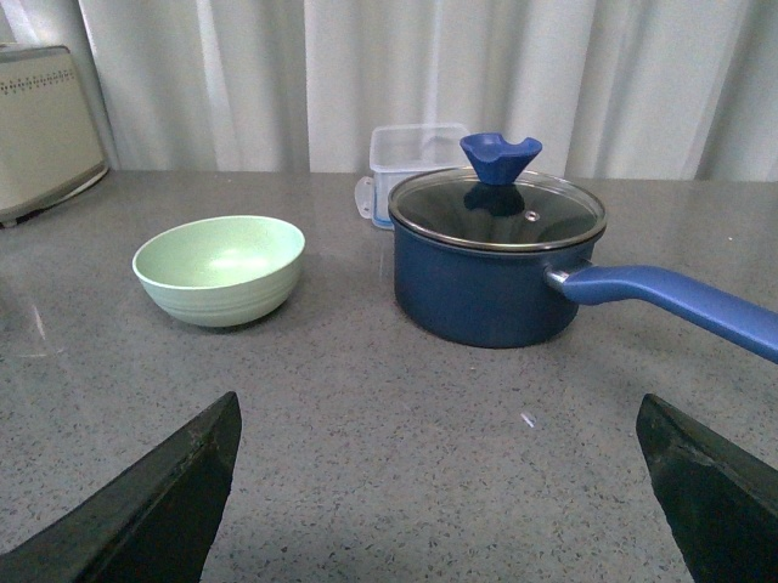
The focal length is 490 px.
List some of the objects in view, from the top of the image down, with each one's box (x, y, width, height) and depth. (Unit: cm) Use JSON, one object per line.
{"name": "beige toaster", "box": [0, 45, 108, 182], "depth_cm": 62.2}
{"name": "clear plastic container", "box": [355, 123, 114, 105], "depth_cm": 73.0}
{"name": "blue cooking pot", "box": [389, 134, 389, 229], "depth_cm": 31.5}
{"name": "light green bowl", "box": [133, 216, 172, 111], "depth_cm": 44.1}

